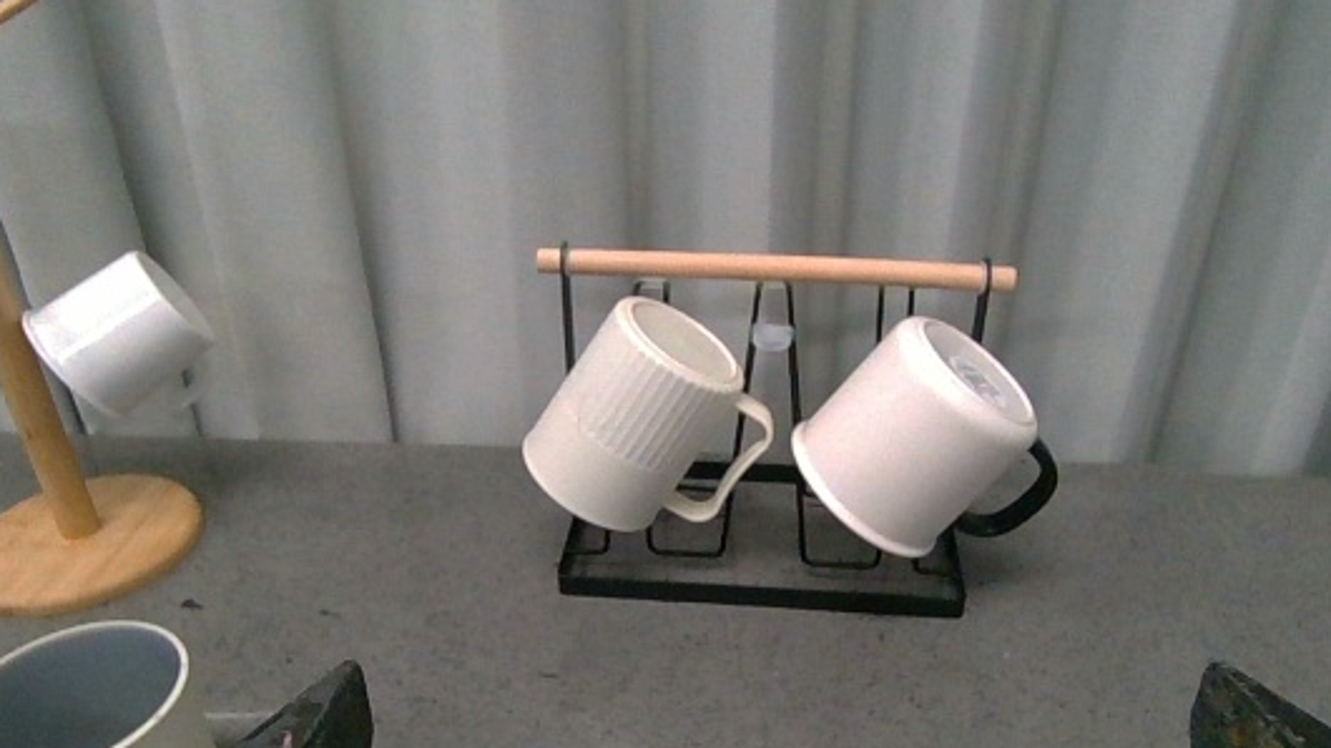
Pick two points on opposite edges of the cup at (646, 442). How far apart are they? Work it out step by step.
Real size ≈ 11.4 cm
Edge pixels: (592, 523), (717, 338)
Apparent size = √((717 − 592)² + (523 − 338)²) = 223 px
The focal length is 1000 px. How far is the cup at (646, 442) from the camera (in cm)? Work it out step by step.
Depth = focal length × real size / apparent size = 1000 × 11.4 / 223 = 51.1 cm
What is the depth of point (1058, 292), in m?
0.662
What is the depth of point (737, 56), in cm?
57.2
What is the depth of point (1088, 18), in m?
0.581
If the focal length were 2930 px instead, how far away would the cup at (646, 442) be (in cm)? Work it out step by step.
Depth = focal length × real size / apparent size = 2930 × 11.4 / 223 = 149.8 cm
